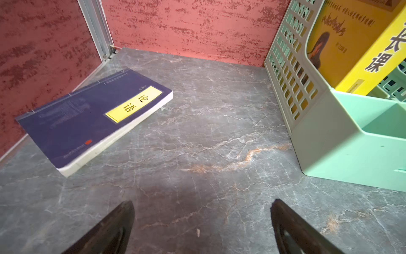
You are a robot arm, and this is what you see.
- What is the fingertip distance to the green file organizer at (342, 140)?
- 6.3 inches
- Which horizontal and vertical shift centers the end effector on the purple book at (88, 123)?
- Left: 6.3 inches, up: 0.0 inches
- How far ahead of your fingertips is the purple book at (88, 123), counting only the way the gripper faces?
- 4.7 inches
